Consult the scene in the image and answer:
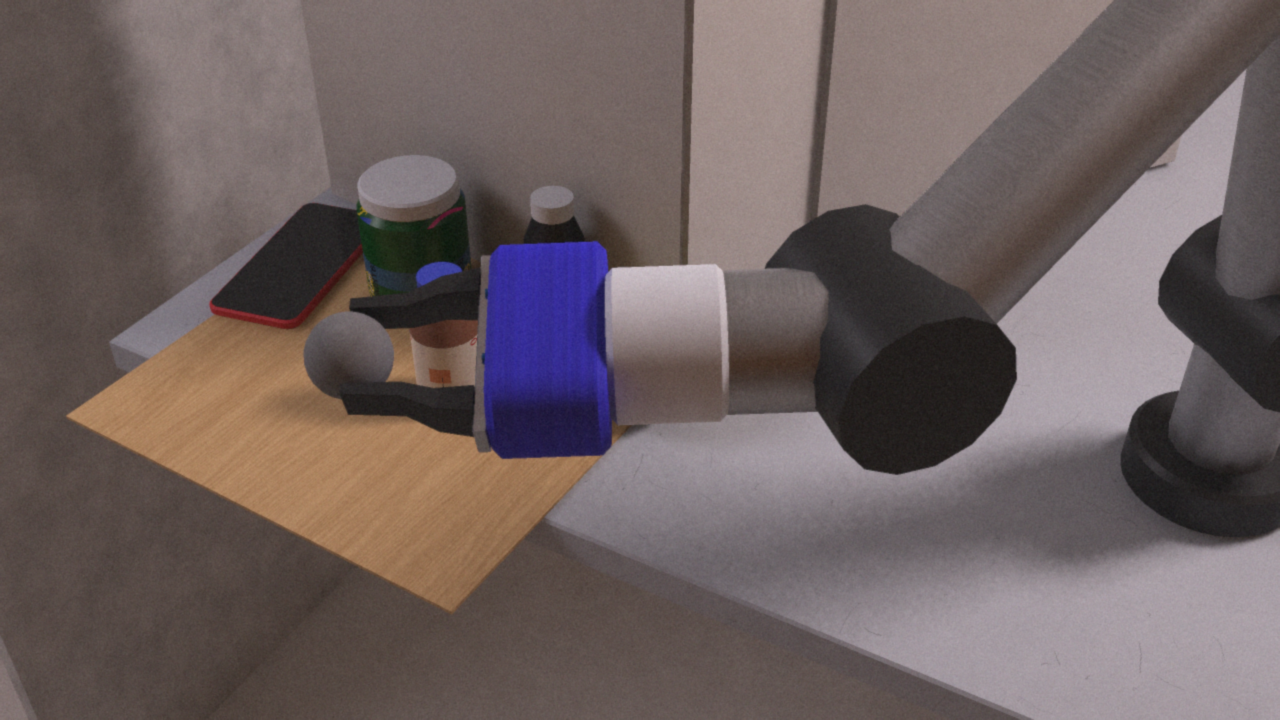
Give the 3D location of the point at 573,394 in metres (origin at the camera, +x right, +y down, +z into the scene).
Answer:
(-0.028, 0.014, 0.567)

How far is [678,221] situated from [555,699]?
1072 mm

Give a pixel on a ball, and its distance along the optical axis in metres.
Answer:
(347, 352), 0.591 metres

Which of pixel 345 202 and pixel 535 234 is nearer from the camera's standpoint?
pixel 535 234

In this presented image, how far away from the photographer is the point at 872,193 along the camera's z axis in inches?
42.15

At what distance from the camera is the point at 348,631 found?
6.302 ft

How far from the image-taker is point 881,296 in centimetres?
56.5

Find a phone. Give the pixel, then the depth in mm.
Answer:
[293,268], 1059 mm

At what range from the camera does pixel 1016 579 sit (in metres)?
0.817

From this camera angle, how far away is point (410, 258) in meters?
0.983

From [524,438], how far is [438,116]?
19.83 inches

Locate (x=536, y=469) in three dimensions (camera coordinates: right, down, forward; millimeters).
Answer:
(-68, 72, 890)

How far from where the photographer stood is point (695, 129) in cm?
87.8

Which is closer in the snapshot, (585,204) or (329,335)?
(329,335)

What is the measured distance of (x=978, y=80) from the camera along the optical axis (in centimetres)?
104.8

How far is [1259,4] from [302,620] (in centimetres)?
162.6

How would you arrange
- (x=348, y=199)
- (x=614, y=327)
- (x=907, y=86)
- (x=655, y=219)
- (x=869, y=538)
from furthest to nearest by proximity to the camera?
(x=348, y=199), (x=907, y=86), (x=655, y=219), (x=869, y=538), (x=614, y=327)

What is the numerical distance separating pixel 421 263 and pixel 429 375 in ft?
0.375

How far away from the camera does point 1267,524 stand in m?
0.836
